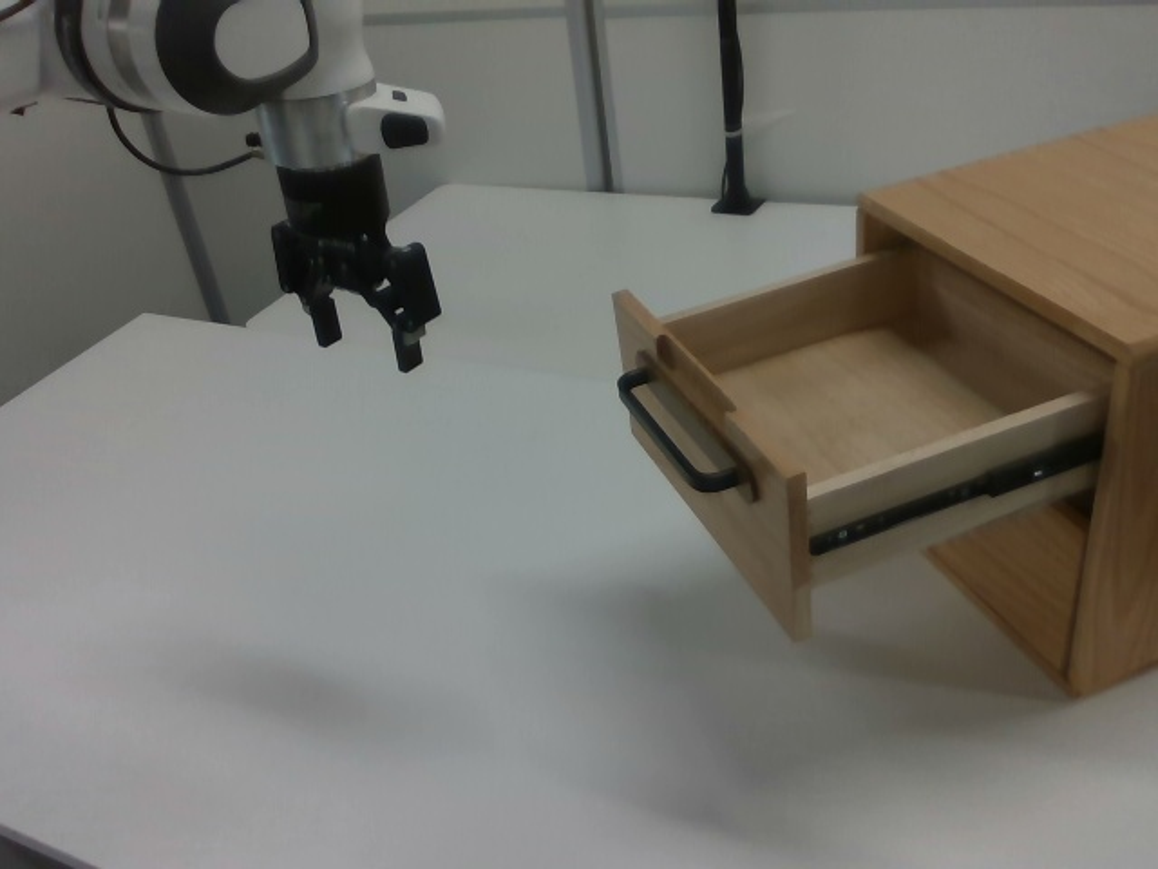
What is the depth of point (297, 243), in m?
0.866
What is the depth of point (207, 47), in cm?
64.1
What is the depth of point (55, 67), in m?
0.693
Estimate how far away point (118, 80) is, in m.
0.674
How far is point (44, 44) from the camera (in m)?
0.683
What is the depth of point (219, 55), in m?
0.646
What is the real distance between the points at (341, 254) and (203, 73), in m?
0.202
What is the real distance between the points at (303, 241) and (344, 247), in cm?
4.7
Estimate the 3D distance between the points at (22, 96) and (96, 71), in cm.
4.9
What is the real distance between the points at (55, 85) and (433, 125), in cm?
24.2
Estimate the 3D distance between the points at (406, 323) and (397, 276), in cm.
4.3
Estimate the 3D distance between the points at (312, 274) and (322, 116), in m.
0.146
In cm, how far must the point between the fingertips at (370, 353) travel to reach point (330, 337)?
4.4
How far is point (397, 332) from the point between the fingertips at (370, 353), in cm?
6.1
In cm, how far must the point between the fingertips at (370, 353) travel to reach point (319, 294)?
6.3
